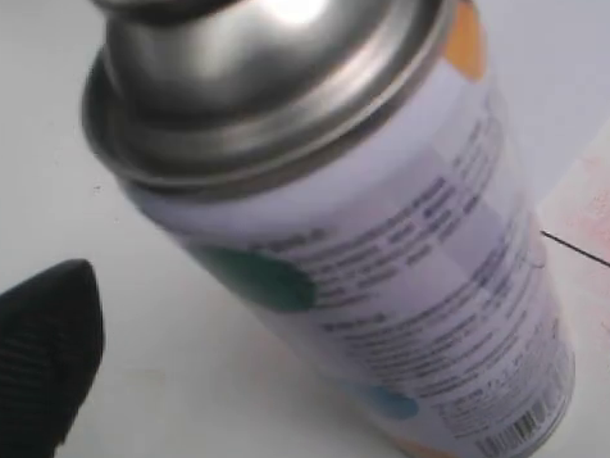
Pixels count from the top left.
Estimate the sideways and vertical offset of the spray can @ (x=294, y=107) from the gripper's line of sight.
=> Left: 8 millimetres, up: 53 millimetres
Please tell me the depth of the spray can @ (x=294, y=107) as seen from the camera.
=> Approximately 75 millimetres
